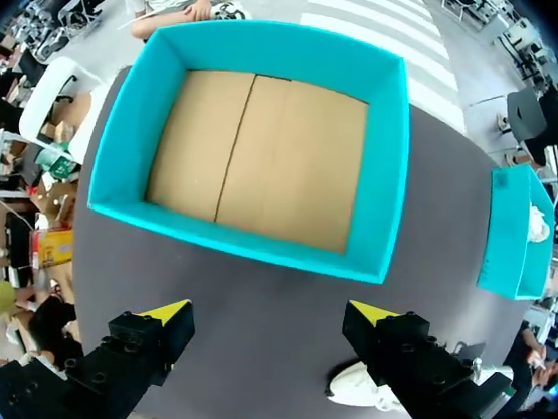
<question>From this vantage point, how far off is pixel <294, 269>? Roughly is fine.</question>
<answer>13 inches</answer>
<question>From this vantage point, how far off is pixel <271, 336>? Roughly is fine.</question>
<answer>13 inches</answer>
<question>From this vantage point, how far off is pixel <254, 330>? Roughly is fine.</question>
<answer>13 inches</answer>
